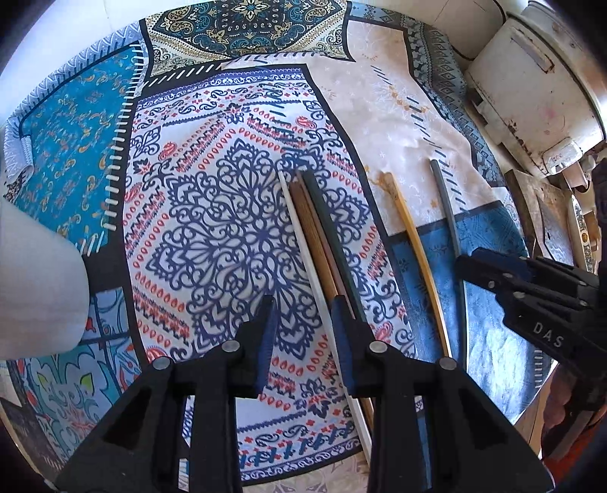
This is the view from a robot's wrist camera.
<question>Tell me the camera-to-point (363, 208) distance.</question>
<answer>15.2 cm</answer>
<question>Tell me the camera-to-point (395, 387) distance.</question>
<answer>5.5 cm</answer>
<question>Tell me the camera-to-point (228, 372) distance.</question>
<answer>6.6 cm</answer>
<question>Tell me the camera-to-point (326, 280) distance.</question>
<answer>13.2 cm</answer>
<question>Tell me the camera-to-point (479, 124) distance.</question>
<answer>24.4 cm</answer>
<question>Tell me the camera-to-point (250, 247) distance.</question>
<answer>13.2 cm</answer>
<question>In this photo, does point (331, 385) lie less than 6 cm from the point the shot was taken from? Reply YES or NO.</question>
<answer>NO</answer>
